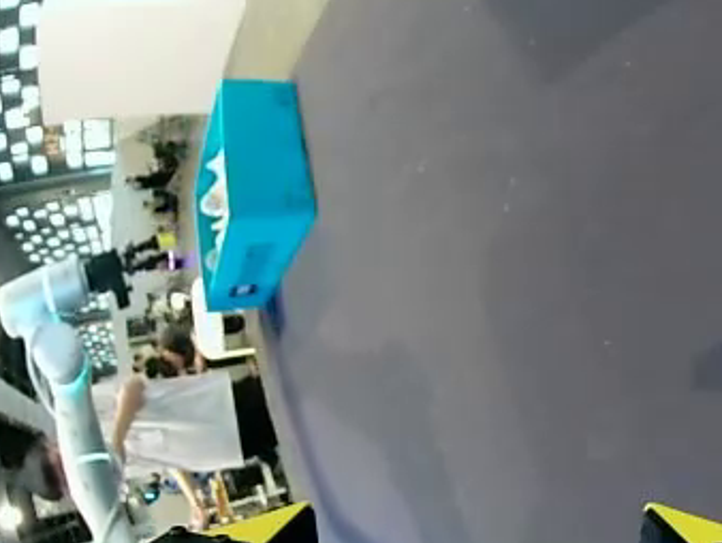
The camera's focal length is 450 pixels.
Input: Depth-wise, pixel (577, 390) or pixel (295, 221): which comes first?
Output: pixel (577, 390)
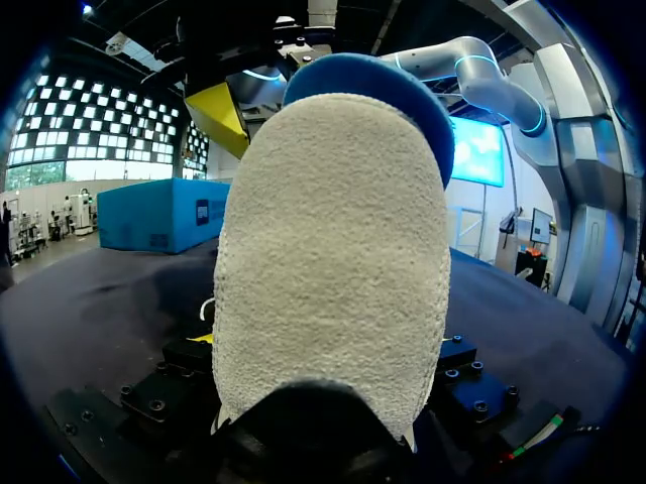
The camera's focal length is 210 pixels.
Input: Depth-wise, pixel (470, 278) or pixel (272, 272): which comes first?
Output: pixel (272, 272)
